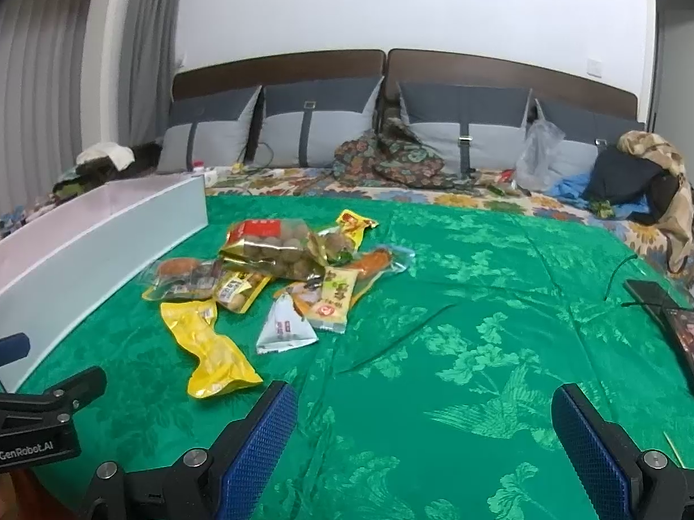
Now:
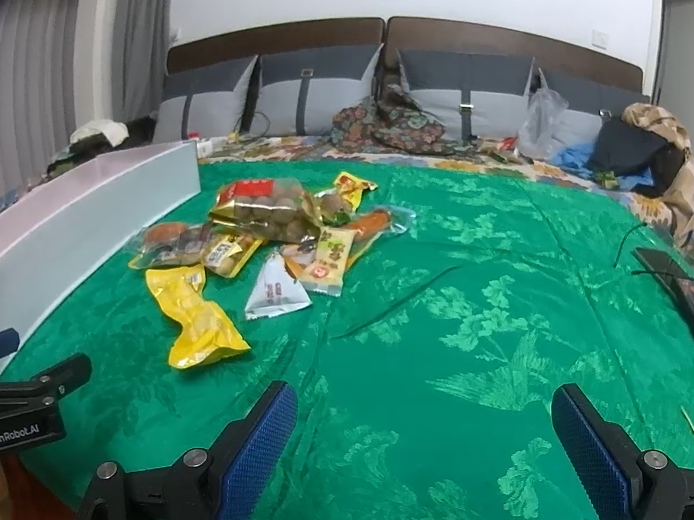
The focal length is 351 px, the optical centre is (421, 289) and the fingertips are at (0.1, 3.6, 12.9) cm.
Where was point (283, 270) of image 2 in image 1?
[292, 308]
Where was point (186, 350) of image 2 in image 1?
[203, 381]
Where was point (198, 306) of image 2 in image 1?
[212, 339]
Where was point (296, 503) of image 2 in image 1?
out of view
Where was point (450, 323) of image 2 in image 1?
[446, 358]
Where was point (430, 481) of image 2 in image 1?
[427, 500]
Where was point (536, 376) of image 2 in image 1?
[524, 407]
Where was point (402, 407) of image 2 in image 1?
[402, 436]
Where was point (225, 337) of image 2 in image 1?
[239, 370]
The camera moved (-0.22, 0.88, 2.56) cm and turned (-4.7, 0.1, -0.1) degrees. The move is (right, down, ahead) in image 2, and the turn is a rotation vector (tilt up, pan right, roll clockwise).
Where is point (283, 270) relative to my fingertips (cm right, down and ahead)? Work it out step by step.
Same point in image 1: (292, 308)
Lens distortion: too large to triangulate
Depth by eye ≈ 27.6 cm
Right of the camera ≈ -11.4 cm
Down from the camera ≈ -1.6 cm
Offset = (right, down, depth) - fingertips = (-11.4, -1.6, 27.6) - (0.1, 3.6, 12.9) = (-11.5, -5.2, 14.7) cm
Is that point where the fingertips would close? no
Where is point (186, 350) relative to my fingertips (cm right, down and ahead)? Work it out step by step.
Same point in image 1: (203, 381)
Lens distortion: too large to triangulate
Depth by eye ≈ 20.0 cm
Right of the camera ≈ -16.2 cm
Down from the camera ≈ 4.2 cm
Offset = (right, down, depth) - fingertips = (-16.2, 4.2, 20.0) - (0.1, 3.6, 12.9) = (-16.3, 0.6, 7.1) cm
Is that point where the fingertips would close? no
